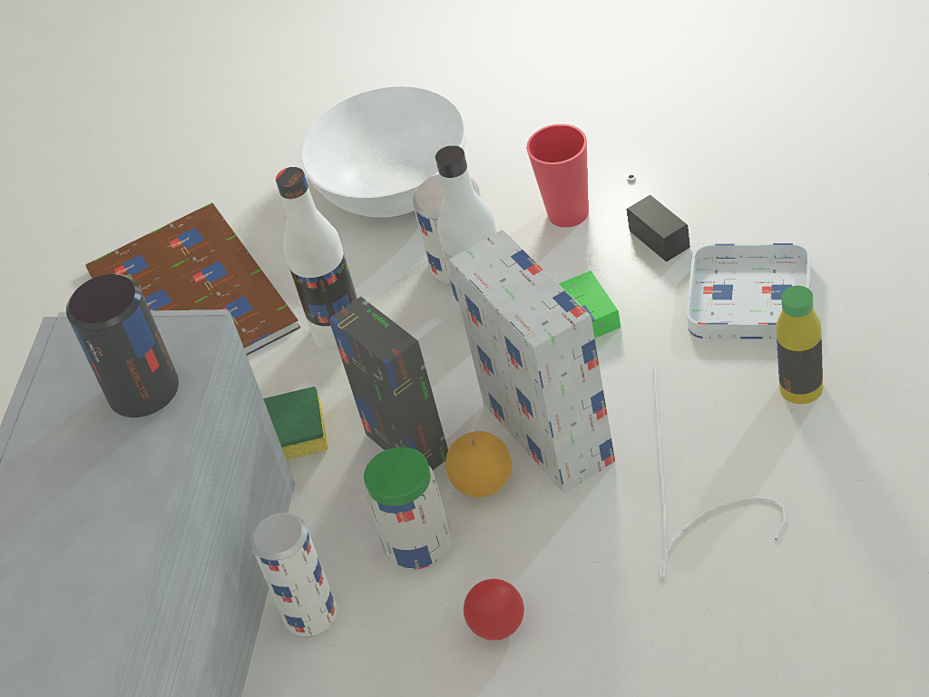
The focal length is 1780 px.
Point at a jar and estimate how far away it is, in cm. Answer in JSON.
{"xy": [406, 508], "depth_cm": 166.6}
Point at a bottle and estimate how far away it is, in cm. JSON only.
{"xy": [799, 347], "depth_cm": 173.7}
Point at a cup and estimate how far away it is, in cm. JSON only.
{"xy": [561, 172], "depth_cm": 195.9}
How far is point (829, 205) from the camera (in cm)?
198.4
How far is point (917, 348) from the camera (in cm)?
182.2
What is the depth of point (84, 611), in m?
1.447
